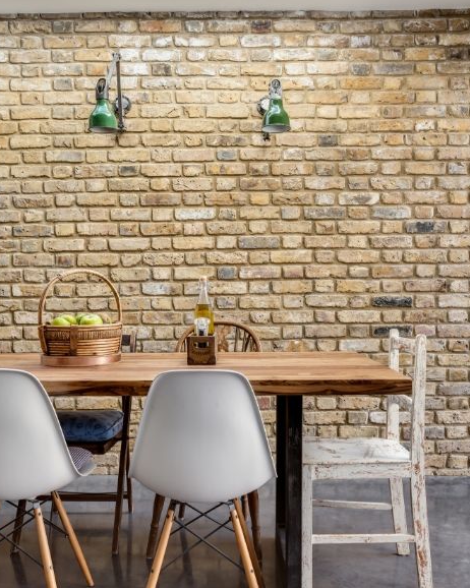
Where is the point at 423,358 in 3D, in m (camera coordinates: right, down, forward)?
(0.66, 0.23, 2.41)

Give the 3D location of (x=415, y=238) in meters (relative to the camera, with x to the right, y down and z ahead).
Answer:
(1.05, -0.32, 3.99)

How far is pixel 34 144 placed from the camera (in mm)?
3977

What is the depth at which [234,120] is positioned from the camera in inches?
156

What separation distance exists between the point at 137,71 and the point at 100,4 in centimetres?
41

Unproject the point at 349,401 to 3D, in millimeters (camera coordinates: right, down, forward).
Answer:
(661, 620, 3968)

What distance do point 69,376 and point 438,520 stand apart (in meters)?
2.02

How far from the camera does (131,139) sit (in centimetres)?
397

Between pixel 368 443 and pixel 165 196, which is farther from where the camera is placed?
pixel 165 196

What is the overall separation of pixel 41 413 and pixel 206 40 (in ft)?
8.81

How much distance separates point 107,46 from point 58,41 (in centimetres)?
28

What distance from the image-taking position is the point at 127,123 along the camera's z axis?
13.0 ft

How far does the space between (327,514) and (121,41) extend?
2836 millimetres

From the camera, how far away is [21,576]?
2.62 metres

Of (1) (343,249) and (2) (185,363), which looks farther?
(1) (343,249)

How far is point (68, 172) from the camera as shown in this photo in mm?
3984

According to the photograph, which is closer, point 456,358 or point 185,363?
point 185,363

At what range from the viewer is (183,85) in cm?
397

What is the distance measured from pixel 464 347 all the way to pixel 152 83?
2.37 meters

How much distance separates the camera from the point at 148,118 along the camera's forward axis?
3971mm

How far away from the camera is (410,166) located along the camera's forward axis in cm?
399
